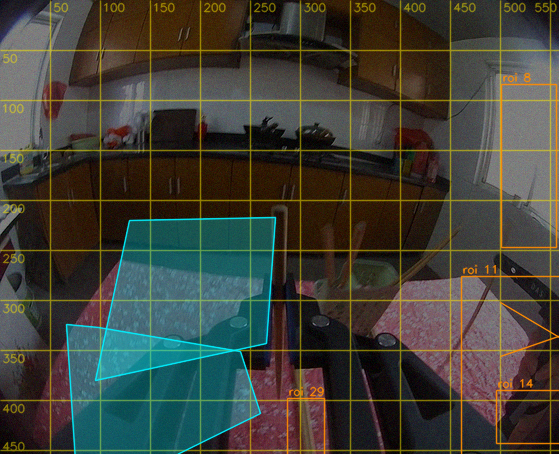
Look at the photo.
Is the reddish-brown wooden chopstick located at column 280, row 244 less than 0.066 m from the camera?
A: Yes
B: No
B
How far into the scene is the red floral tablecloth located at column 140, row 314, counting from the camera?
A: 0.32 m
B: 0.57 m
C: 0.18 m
A
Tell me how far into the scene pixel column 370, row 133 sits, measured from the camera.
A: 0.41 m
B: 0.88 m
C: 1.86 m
C
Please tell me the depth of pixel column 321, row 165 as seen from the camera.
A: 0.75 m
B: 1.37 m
B
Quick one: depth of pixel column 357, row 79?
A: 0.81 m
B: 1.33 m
B
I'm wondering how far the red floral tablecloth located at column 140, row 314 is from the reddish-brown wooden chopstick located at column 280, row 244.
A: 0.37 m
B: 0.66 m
A
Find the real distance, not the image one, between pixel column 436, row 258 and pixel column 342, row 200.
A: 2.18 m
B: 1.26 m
B
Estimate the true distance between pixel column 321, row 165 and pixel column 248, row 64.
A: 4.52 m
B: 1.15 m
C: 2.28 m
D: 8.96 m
B
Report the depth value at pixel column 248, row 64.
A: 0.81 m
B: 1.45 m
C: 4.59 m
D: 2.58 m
B
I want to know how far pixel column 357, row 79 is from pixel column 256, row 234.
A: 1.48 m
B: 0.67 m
A
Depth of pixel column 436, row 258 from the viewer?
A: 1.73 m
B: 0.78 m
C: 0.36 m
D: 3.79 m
A
